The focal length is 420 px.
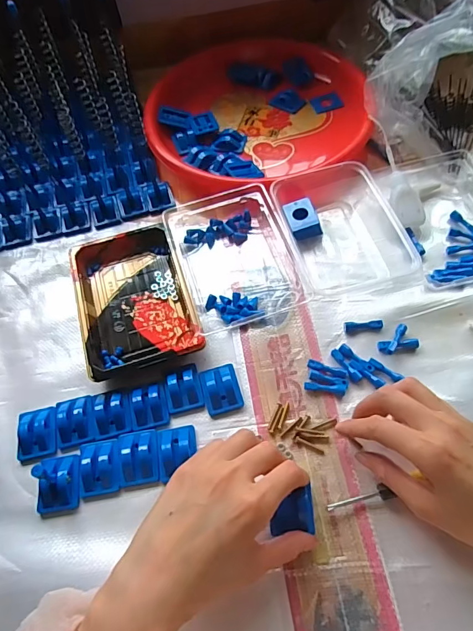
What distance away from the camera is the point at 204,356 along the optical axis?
16.57 inches

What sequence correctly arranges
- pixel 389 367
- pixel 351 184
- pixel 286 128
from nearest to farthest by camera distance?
pixel 389 367
pixel 351 184
pixel 286 128

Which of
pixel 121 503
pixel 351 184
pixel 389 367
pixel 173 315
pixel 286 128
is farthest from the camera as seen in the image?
pixel 286 128

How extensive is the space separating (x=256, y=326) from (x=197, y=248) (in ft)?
0.410

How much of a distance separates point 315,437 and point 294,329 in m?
0.110

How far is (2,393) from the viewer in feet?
1.355

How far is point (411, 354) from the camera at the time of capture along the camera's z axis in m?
0.406

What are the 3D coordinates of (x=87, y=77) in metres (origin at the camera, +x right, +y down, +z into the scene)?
(-0.175, -0.280, 0.496)

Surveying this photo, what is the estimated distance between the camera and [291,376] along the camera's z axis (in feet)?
1.318

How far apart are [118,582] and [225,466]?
0.094m

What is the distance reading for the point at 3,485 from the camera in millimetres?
371

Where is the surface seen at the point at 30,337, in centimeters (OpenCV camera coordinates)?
(-21.9, 2.4, 44.7)

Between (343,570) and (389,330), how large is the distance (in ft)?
0.707

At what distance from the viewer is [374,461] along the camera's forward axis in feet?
1.094

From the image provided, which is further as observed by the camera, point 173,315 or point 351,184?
point 351,184

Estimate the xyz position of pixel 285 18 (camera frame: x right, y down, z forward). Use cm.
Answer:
(7.6, -46.0, 65.2)

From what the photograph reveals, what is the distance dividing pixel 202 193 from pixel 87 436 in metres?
0.309

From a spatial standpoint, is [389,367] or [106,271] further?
[106,271]

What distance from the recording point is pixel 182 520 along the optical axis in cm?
26.7

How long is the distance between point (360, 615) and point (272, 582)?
0.065m

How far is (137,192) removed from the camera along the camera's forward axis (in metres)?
0.530

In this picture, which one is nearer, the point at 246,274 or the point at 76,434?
the point at 76,434

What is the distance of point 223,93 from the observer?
2.063ft
